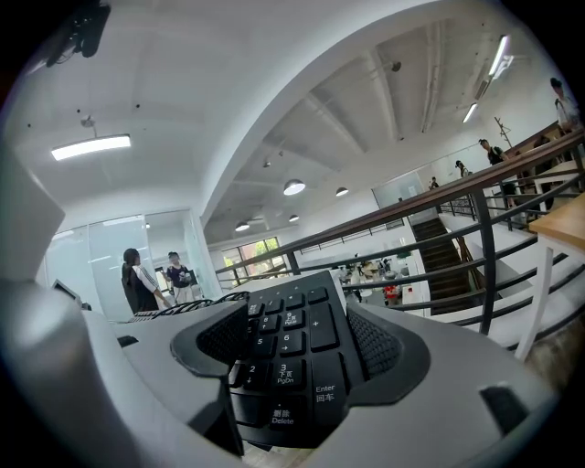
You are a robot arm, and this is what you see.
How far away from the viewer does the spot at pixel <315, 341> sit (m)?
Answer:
0.070
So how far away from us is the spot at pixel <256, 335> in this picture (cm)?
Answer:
8.7
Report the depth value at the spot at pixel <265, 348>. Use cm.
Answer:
7.5
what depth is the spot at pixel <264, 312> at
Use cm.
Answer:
10.3
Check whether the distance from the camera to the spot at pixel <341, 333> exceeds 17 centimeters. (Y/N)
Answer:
N
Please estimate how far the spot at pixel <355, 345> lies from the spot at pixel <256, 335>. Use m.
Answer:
0.068
